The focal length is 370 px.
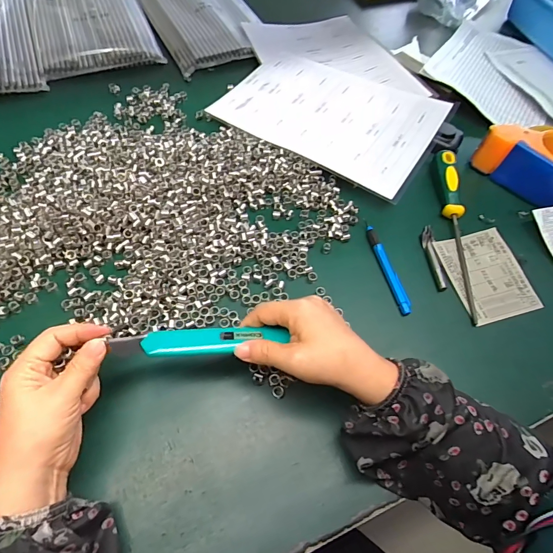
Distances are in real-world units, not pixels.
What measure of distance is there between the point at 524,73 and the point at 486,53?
8.3 centimetres

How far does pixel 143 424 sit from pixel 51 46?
0.613m

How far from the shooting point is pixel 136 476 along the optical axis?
314 millimetres

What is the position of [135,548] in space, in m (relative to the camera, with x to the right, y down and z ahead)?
(-0.110, 0.212, 0.290)

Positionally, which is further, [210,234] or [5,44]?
[5,44]

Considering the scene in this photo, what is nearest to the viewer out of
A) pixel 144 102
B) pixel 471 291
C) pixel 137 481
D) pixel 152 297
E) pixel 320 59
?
pixel 137 481

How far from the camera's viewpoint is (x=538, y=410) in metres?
0.371

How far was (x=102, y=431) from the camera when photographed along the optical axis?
33.1cm

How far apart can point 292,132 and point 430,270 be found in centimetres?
26.5

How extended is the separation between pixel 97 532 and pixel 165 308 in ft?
0.627

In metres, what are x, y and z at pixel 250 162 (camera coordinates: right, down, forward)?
(-0.035, -0.149, 0.485)

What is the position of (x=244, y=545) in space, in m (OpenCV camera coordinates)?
(-0.025, 0.213, 0.294)

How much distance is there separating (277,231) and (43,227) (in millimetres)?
259

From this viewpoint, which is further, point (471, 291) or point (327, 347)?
point (471, 291)

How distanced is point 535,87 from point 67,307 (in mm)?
810

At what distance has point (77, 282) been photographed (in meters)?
0.397

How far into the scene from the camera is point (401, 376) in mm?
284

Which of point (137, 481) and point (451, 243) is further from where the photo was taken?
point (451, 243)

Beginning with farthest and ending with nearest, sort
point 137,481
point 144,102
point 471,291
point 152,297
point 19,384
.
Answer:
point 144,102 > point 471,291 > point 152,297 > point 137,481 > point 19,384

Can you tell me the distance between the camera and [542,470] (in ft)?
0.900

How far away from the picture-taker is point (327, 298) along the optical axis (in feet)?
1.327

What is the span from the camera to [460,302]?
42.1cm

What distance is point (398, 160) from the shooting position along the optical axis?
0.498 meters
